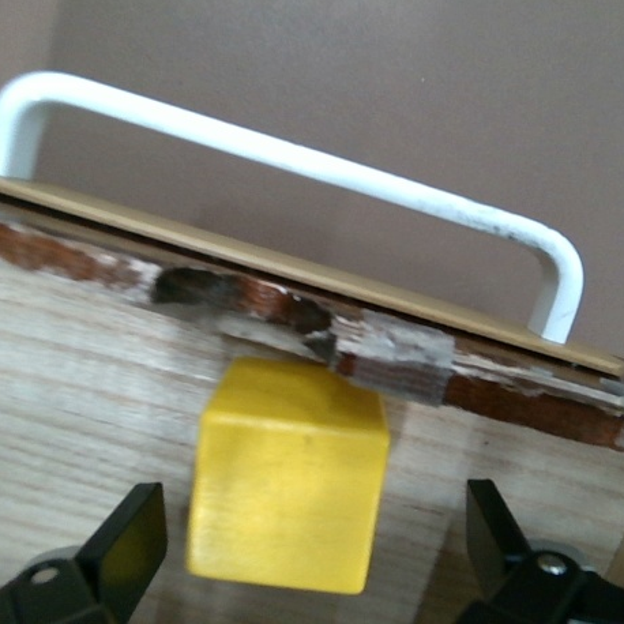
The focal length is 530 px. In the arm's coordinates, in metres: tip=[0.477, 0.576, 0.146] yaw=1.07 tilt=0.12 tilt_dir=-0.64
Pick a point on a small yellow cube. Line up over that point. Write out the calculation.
Small yellow cube: pixel (286, 473)
Spot straight below the gripper: (316, 491)
Gap right in the picture ≈ -0.005 m
Gap up in the picture ≈ 0.021 m
Picture right, in the arm's axes = (cos(yaw), sin(yaw)) = (cos(1.07), sin(1.07)) = (0.480, 0.877)
Picture up, in the arm's axes = (-sin(yaw), cos(yaw)) = (-0.877, 0.480)
Move = gap right × picture right + gap up × picture up = -0.005 × (0.480, 0.877) + 0.021 × (-0.877, 0.480) = (-0.021, 0.006) m
Goal = tip + move = (0.477, 0.576) + (-0.021, 0.006) = (0.456, 0.582) m
Length of the move = √((-0.021)² + 0.006²) = 0.022 m
Lined up to begin with (within 0.02 m)? 0.022 ≥ 0.02, so no
